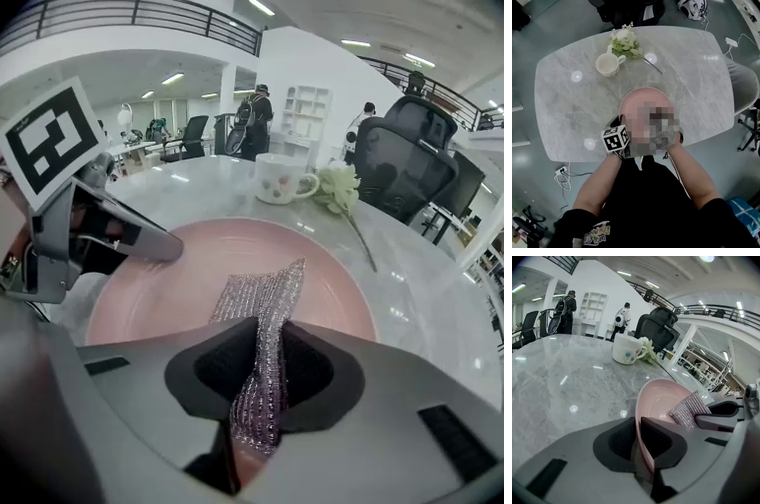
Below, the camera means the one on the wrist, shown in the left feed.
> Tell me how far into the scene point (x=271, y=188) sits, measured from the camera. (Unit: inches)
10.8 in
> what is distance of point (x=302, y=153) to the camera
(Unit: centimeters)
288.8 cm
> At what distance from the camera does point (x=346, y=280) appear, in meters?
0.140 m
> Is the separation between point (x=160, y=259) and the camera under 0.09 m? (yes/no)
No
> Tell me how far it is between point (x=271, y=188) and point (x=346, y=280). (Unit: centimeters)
21.5 cm
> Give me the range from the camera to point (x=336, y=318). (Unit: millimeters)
131 mm
